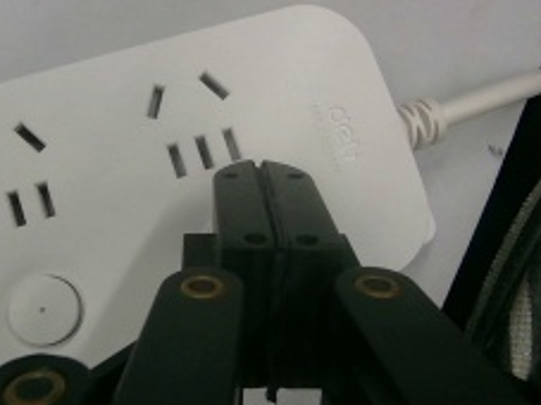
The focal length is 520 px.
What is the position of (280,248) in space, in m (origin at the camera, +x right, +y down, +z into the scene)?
(0.001, 0.007, 0.081)

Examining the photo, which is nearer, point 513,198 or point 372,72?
point 372,72

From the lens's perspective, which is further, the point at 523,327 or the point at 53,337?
the point at 523,327

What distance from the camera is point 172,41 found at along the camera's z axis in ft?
0.393

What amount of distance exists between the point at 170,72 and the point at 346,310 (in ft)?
0.238

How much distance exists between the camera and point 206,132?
0.117 metres

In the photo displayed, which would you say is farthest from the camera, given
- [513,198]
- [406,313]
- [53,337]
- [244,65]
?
[513,198]

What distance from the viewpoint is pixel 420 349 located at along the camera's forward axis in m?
0.064

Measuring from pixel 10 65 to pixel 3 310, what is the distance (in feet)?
0.250

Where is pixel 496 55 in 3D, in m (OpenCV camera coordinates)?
(0.070, -0.046, 0.171)

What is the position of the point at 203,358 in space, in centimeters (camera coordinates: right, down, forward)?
(-0.8, 1.9, 6.0)

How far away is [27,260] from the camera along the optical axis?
0.344 feet

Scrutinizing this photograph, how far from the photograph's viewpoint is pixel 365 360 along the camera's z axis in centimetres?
6.6

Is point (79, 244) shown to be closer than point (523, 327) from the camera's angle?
Yes

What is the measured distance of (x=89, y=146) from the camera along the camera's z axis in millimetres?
112

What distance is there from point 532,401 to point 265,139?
7.5 cm

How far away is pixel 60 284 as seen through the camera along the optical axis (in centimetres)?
10.4

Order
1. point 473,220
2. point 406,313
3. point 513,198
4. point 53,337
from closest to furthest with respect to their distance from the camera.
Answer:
point 406,313 → point 53,337 → point 473,220 → point 513,198

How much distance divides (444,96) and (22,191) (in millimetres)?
124

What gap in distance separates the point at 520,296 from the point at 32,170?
0.571 feet

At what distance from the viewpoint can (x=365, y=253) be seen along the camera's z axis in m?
0.118

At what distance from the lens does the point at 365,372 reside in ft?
0.218
